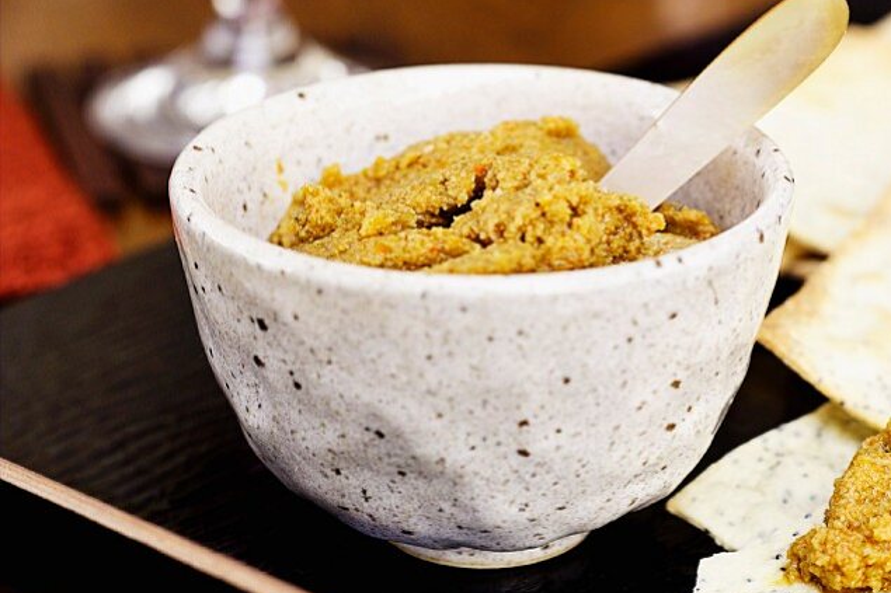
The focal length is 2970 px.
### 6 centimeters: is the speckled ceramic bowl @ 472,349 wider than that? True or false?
true

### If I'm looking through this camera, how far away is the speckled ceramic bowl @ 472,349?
47.6 centimeters

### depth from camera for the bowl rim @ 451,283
47.2 centimeters

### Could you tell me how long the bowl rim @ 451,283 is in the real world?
10.0 centimeters

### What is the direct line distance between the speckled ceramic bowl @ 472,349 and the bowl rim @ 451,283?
1.2 centimeters

